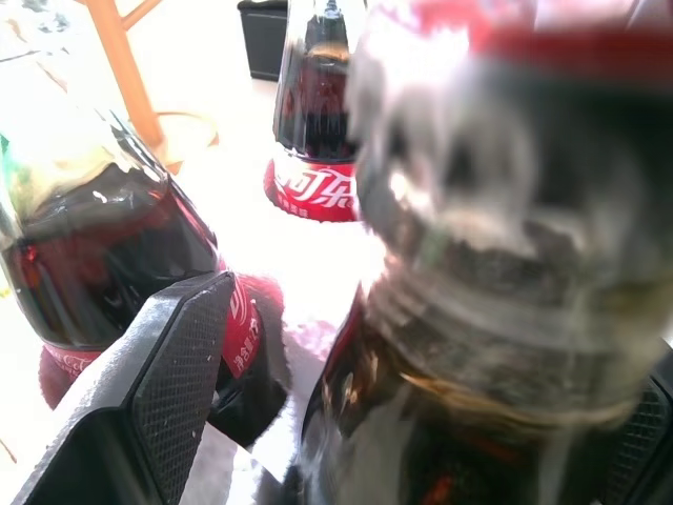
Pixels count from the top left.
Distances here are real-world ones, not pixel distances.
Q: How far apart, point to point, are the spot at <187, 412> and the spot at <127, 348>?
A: 1.7cm
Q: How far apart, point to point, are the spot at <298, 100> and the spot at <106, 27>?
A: 28.9cm
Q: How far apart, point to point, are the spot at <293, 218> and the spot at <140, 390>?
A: 11.1cm
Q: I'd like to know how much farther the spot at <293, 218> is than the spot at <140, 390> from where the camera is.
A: 10.5cm
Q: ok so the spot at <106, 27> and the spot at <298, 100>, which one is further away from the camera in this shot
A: the spot at <106, 27>
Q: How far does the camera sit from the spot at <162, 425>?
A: 6.5cm
